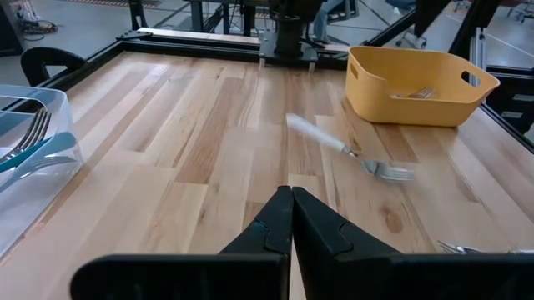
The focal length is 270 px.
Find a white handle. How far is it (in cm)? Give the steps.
Position in the image: (297, 123)
Opposite edges: (286, 117), (343, 147)
Apparent span = √((343 − 286)² + (147 − 117)²) = 64 px
True span ≈ 10.0 cm
Depth = focal length × true span / apparent span = 270 × 10.0 / 64 = 42.2 cm
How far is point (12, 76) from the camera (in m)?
2.290
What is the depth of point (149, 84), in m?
0.480
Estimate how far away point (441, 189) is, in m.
0.319
